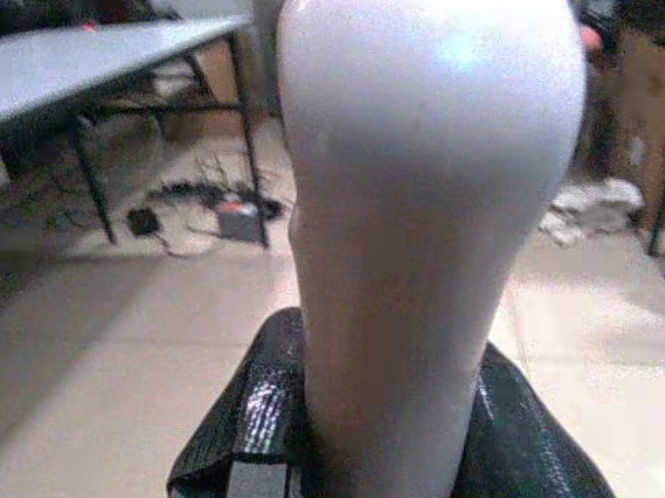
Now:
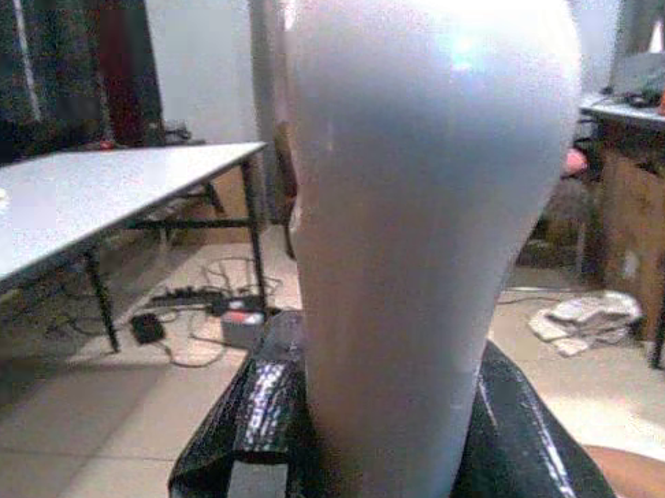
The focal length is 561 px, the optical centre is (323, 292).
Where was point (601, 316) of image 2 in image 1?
[602, 205]
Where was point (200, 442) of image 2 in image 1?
on the gripper
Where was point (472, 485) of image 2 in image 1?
on the gripper
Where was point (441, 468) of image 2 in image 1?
on the gripper
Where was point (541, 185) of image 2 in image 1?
on the gripper
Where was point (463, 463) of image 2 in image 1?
on the gripper
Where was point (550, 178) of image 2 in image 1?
on the gripper
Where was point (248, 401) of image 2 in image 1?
on the gripper
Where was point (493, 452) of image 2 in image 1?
on the gripper
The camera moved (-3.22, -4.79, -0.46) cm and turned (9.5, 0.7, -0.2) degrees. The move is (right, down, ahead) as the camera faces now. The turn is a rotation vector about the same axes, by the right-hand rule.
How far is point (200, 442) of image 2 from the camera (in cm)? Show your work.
Same point in image 1: it moves with the camera, so can't triangulate
Estimated depth ≈ 6.1 cm
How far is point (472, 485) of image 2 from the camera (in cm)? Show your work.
Same point in image 1: it moves with the camera, so can't triangulate
Estimated depth ≈ 6.1 cm
